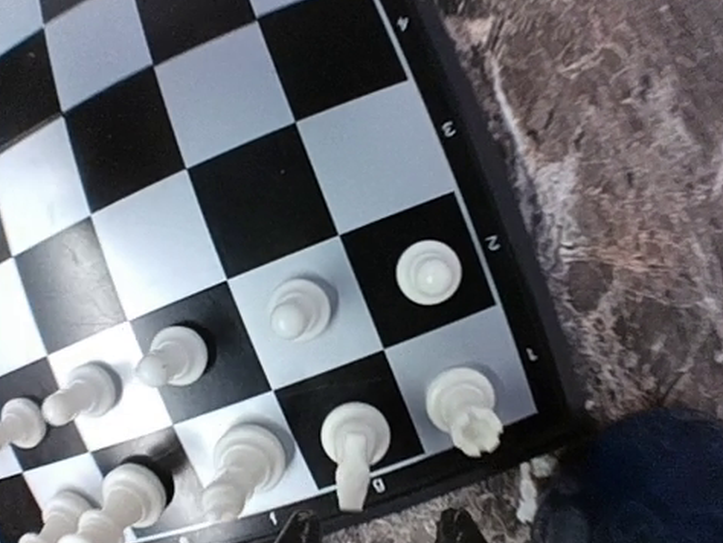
Distance between pixel (450,25) and pixel (182,40) please
Report lengths in centimeters. Answer in a sentence.
The vector from pixel (450,25) to pixel (182,40) has a length of 7.9 cm.
Estimate how far from the lens pixel (279,526) is. Report lengths in centimeters. Answer in a sentence.
In camera coordinates, pixel (279,526) has a depth of 13.8 cm.
Report the depth value at pixel (136,133). Report lengths in centimeters. Answer in a sentence.
From the viewpoint of this photo, pixel (136,133) is 13.2 cm away.
Quick one: depth of pixel (472,380), in centimeters? Answer in a sentence.
Pixel (472,380) appears at a camera distance of 12.9 cm.
